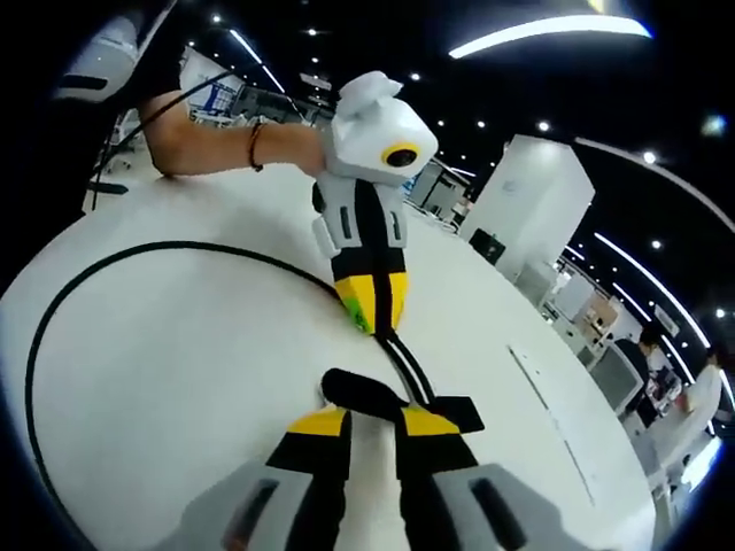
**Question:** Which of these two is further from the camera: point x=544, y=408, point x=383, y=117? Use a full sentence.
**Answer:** Comparing point x=544, y=408 with point x=383, y=117, the object at greater depth is point x=544, y=408.

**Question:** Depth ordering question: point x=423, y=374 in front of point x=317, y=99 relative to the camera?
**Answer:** Yep.

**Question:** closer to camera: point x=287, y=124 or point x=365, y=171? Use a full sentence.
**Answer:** Of point x=287, y=124 and point x=365, y=171, the one in front from the camera's view is point x=365, y=171.

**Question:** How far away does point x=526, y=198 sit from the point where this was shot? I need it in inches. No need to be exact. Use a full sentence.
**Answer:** Point x=526, y=198 lies at roughly 87 inches from the camera.

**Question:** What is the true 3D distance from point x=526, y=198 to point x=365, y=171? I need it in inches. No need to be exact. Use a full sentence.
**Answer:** Point x=365, y=171 lies at a distance from point x=526, y=198 of about 114 inches.

